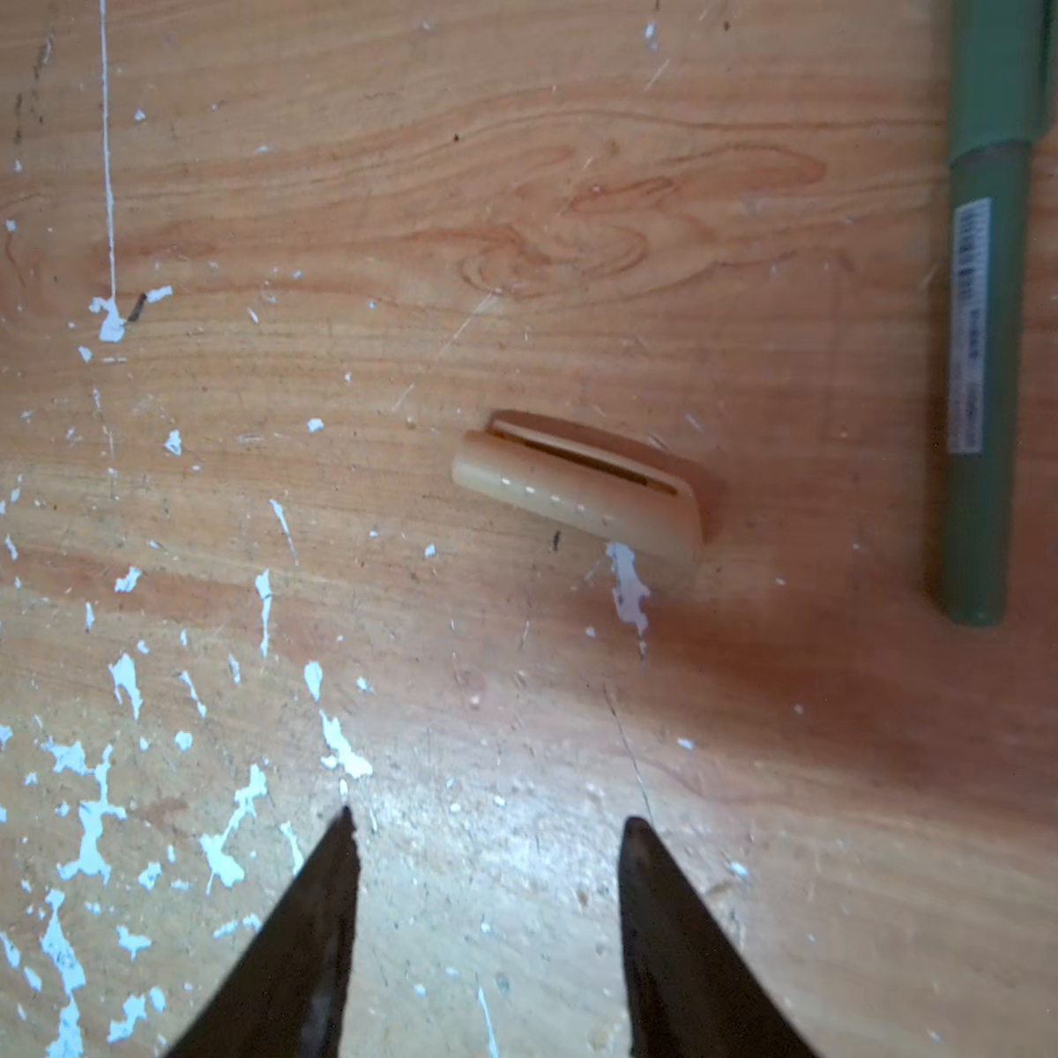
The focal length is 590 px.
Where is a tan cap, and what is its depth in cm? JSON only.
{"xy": [578, 489], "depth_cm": 13.3}
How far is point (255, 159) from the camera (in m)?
0.171
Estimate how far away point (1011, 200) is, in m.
0.107
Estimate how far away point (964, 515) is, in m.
0.112
